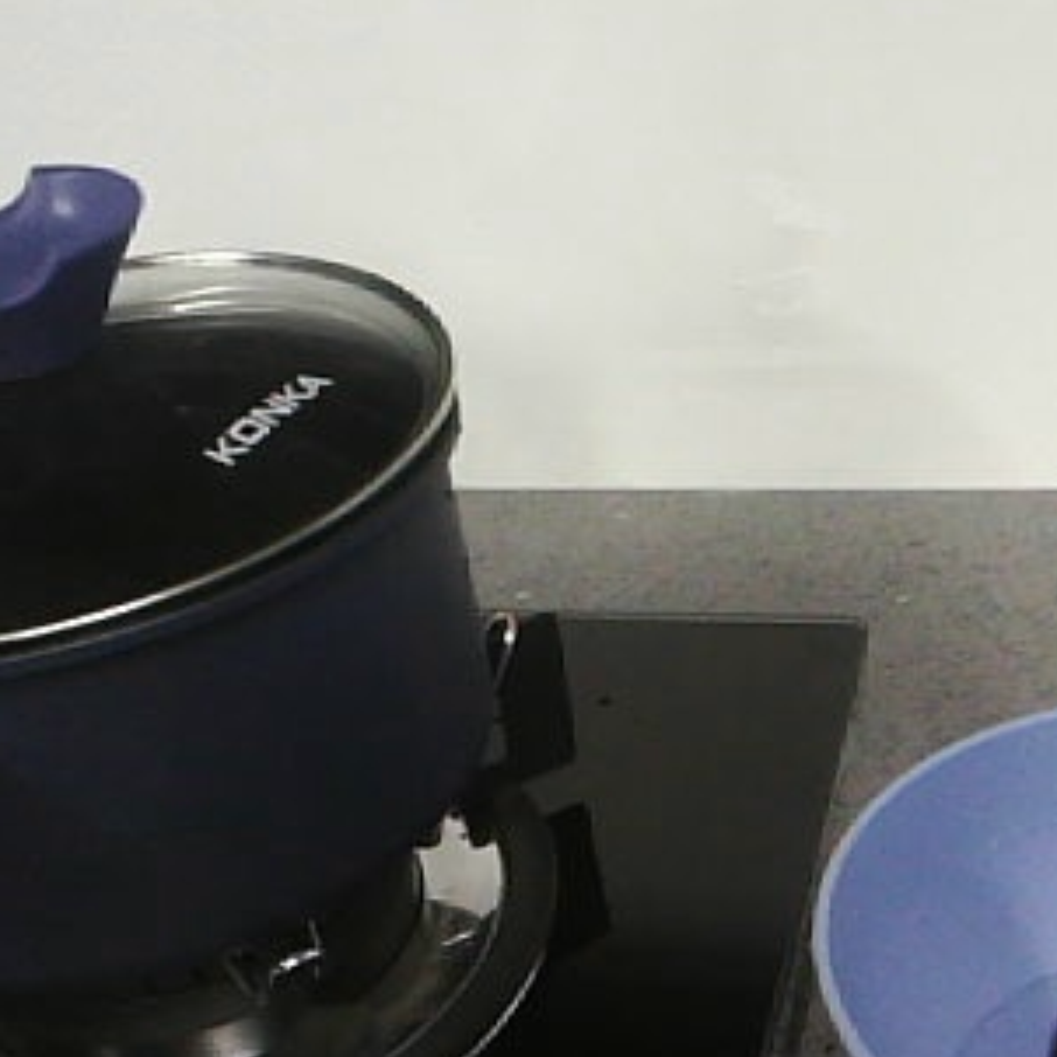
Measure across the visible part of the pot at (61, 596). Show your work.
Actual span ≈ 17.2 cm
Edge pixels: (22, 990), (104, 168)
Span in pixels = √((104 − 22)² + (990 − 168)²) = 826 px
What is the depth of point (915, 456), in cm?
64.0
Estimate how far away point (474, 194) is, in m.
0.613
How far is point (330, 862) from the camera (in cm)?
35.5
